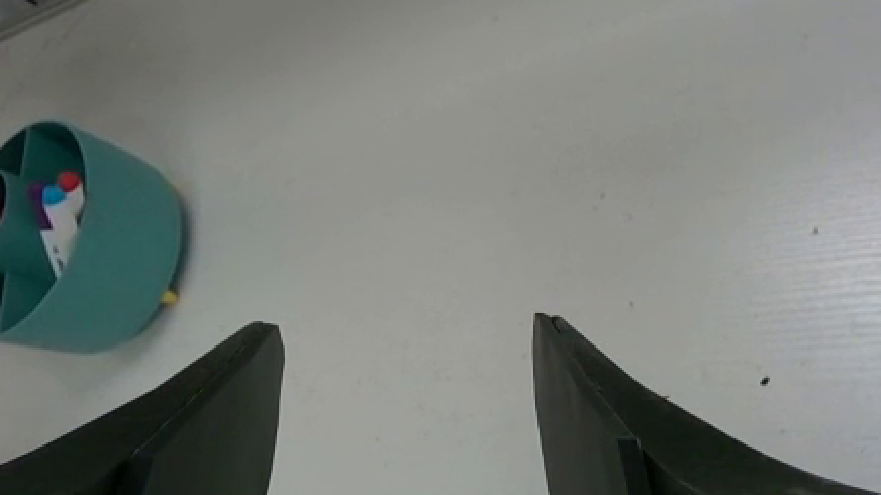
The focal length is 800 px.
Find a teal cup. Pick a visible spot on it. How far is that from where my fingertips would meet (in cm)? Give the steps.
Where the fingertips would meet: at (406, 337), depth ≈ 14.9 cm
Teal cup: at (7, 293), depth ≈ 49.0 cm
Forward = object depth − fingertip depth = 49.0 − 14.9 = 34.1 cm
Right of the fingertips ≈ -25.9 cm
Down from the fingertips ≈ 1.8 cm
Total distance = √(forward² + right² + down²) = √(34.1² + (-25.9)² + 1.8²) = 42.9 cm
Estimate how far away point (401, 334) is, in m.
0.447
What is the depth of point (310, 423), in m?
0.461
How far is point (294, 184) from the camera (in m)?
0.525
